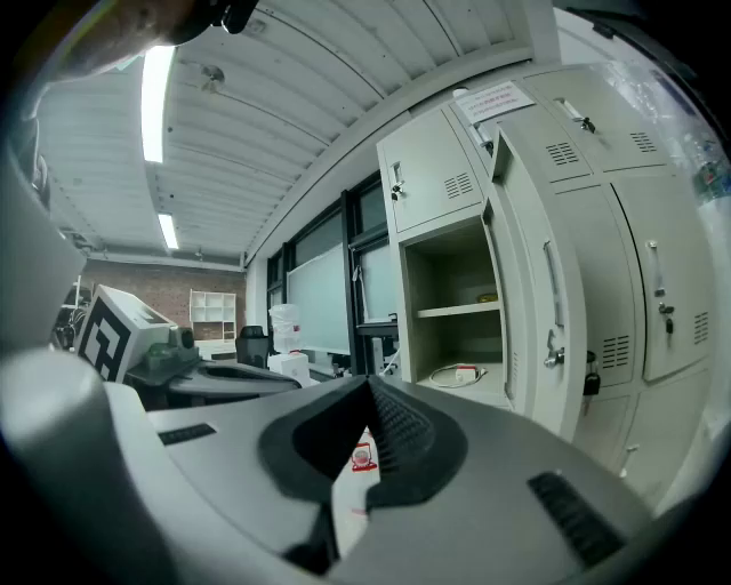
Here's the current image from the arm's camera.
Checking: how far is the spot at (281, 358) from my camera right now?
Around 1.41 m.

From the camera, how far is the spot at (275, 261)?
About 3.58 m.

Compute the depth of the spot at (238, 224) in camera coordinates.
Depth: 2.59 m.

